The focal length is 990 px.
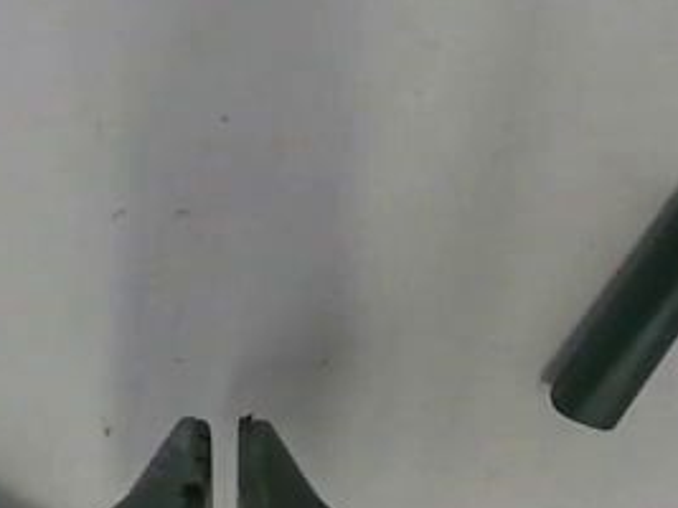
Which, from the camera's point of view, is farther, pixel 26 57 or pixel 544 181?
pixel 544 181

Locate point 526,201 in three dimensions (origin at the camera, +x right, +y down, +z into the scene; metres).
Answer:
(0.029, -0.008, 0.161)

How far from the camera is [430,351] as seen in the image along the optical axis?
6.52 inches

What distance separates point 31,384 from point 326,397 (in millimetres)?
48

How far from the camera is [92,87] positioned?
0.446ft

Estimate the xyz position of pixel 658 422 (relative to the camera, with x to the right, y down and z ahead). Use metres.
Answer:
(0.057, 0.031, 0.184)

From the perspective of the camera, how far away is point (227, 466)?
6.35 inches

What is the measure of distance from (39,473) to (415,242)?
71mm

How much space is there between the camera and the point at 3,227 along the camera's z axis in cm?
13.9

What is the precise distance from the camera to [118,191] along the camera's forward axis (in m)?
0.142

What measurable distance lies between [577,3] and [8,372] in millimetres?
101

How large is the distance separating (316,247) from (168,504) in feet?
0.193

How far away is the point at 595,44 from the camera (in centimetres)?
15.4

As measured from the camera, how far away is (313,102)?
0.145m

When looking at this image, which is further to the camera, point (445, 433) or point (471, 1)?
point (445, 433)

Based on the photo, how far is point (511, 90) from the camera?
153 millimetres

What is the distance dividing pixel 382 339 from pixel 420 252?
0.051ft

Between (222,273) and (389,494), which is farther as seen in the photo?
(389,494)

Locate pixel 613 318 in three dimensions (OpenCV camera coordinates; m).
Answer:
(0.044, 0.011, 0.166)

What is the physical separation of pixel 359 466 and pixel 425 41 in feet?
0.234

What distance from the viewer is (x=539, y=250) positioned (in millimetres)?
164
